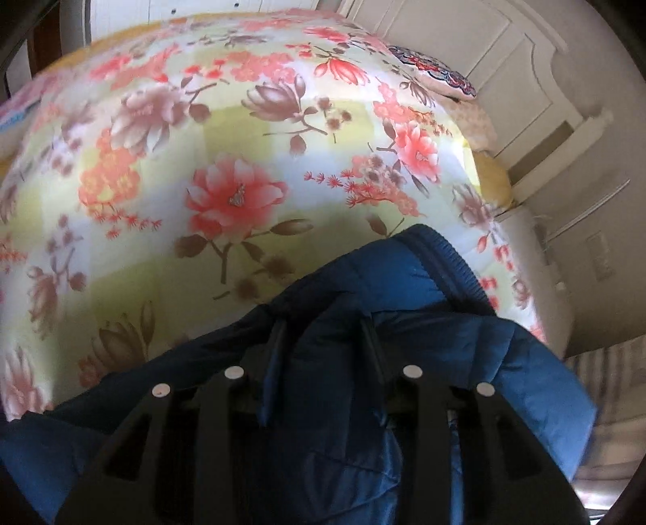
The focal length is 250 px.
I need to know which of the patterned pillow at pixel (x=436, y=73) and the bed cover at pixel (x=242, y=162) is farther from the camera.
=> The patterned pillow.
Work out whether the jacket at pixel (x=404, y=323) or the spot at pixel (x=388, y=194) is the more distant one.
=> The spot at pixel (x=388, y=194).
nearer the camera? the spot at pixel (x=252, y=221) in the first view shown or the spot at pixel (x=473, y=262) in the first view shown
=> The spot at pixel (x=252, y=221) in the first view shown.
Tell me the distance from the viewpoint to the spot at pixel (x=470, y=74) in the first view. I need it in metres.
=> 0.655 meters.
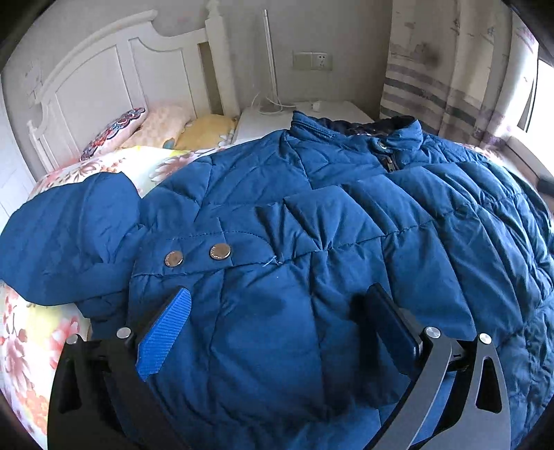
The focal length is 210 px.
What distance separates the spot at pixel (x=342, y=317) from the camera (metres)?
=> 0.103 meters.
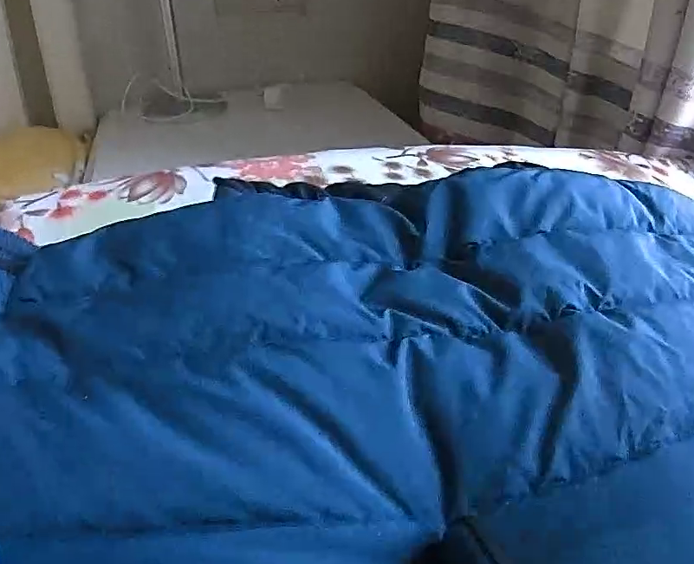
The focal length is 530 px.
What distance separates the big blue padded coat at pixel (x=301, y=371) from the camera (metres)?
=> 0.130 meters.
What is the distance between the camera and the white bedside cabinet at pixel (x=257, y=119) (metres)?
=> 0.860 meters.
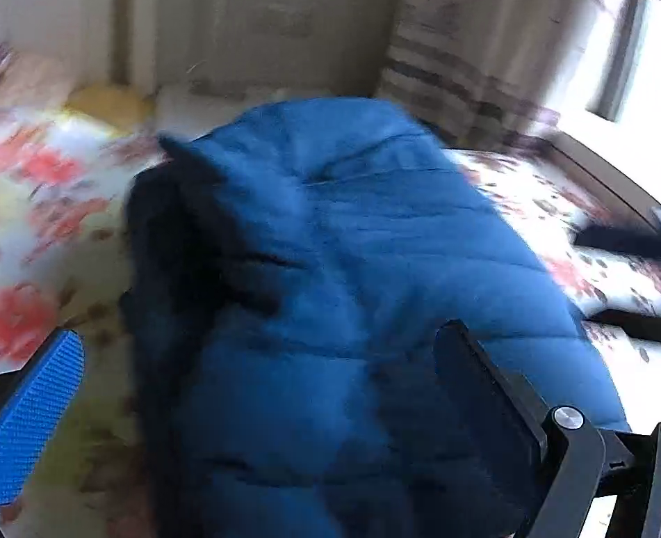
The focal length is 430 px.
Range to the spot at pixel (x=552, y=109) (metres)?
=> 0.649 meters.
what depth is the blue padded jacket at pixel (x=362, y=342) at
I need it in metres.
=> 0.165 meters.
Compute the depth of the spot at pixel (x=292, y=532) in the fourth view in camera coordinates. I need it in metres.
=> 0.108 meters.
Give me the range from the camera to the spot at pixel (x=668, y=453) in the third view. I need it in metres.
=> 0.117 meters.
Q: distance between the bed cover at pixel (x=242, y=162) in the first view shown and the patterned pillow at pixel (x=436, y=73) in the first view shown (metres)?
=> 0.749 meters.
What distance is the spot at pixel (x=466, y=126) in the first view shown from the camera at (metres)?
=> 0.598 meters.
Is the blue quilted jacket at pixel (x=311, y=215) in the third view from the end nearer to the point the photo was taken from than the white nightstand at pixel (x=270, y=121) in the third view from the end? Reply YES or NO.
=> YES.
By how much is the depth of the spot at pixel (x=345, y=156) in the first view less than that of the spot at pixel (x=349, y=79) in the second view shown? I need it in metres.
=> 0.530 meters.
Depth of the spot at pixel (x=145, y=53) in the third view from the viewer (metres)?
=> 0.901 meters.
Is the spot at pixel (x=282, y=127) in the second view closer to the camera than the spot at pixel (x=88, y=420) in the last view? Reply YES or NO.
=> NO.
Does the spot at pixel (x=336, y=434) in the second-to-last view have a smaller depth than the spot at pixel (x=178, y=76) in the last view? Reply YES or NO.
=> YES.
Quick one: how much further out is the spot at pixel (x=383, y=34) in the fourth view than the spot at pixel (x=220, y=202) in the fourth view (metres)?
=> 0.969 meters.
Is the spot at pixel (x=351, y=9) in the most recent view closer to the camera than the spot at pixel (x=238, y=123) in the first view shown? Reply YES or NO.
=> NO.
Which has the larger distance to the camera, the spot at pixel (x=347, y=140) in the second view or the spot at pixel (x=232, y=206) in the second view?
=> The spot at pixel (x=347, y=140) in the second view.
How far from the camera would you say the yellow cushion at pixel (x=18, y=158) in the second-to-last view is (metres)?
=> 0.755 meters.
